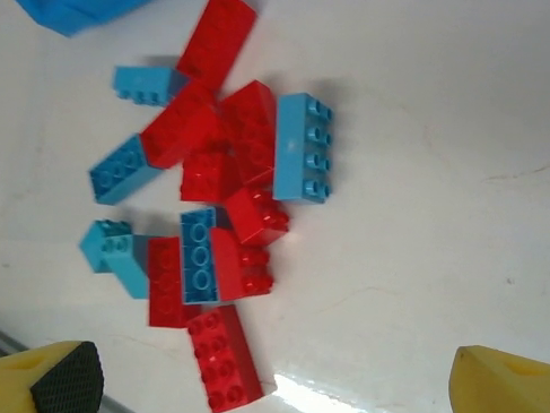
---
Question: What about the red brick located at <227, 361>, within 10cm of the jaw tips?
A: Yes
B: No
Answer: B: No

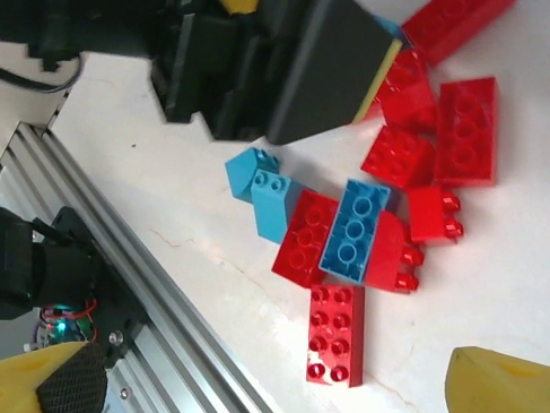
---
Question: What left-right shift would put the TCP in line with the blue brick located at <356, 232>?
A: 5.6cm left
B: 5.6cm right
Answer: B: 5.6cm right

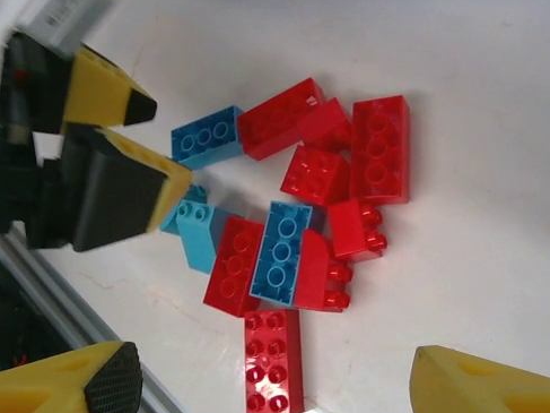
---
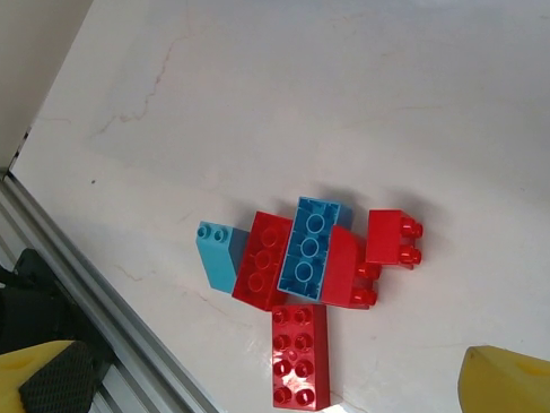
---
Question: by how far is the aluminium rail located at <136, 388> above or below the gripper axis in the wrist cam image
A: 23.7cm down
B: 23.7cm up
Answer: A: 23.7cm down

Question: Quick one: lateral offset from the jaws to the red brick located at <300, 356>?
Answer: 1.8cm right

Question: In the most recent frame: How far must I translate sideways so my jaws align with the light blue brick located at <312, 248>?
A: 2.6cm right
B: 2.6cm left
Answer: A: 2.6cm right

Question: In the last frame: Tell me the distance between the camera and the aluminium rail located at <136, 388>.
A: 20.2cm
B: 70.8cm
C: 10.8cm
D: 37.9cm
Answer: D: 37.9cm

